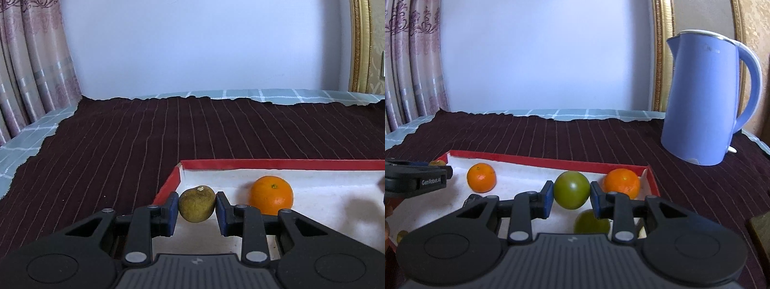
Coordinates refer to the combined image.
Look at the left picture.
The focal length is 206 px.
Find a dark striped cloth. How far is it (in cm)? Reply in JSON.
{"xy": [171, 129], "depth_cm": 34.6}
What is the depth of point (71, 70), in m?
0.856
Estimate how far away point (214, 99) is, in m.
0.432
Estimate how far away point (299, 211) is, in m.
0.173
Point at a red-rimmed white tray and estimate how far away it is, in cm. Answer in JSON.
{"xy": [281, 163], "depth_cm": 19.2}
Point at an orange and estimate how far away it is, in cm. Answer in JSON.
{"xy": [270, 195], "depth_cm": 16.0}
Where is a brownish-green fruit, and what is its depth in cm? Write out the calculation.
Pixel: (197, 207)
Endpoints: (196, 186), (196, 223)
Apparent span = 223 - 186 = 37 px
Actual span ≈ 2.6 cm
Distance from the camera = focal length · actual span / apparent span = 206 · 2.6 / 37 = 14.5 cm
